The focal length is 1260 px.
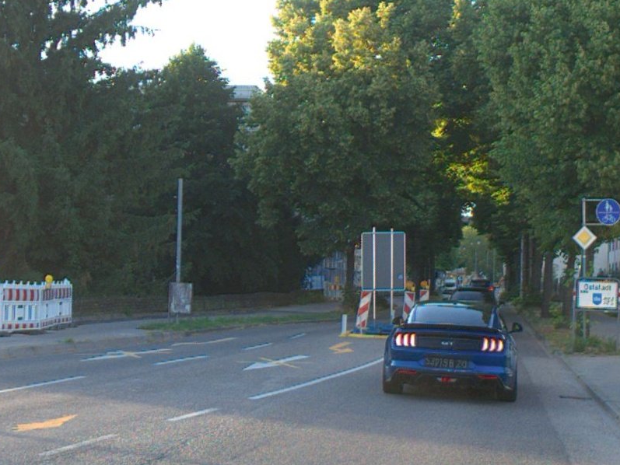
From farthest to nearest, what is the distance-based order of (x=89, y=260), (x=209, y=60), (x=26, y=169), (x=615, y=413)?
(x=209, y=60), (x=89, y=260), (x=26, y=169), (x=615, y=413)

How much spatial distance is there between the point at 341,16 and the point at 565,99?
35.3 m

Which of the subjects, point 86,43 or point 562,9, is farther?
point 86,43

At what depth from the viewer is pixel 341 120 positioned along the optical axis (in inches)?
2041

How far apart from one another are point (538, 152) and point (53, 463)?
80.6ft

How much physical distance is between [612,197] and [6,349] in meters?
16.4

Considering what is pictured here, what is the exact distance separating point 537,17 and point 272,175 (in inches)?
922

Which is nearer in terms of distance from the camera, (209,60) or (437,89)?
(437,89)

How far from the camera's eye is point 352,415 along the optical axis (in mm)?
14852

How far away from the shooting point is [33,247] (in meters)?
41.3

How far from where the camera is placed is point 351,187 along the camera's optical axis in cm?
5387

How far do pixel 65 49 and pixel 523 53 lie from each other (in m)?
18.3

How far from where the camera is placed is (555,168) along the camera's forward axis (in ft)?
102

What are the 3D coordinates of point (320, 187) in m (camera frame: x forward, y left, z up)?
(53.48, -0.41, 1.80)

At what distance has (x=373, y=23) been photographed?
203 ft

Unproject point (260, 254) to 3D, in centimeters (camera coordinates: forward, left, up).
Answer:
(6581, 256, -112)

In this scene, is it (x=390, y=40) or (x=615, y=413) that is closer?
(x=615, y=413)

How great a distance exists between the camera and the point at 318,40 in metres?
61.1

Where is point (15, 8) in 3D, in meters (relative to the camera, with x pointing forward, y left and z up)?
(40.91, 9.59, 6.97)

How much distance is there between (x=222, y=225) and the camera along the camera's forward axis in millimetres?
65012

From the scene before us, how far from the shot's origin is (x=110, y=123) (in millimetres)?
42170

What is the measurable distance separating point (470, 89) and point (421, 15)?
4288 mm

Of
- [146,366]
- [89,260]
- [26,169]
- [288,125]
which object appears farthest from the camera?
[288,125]
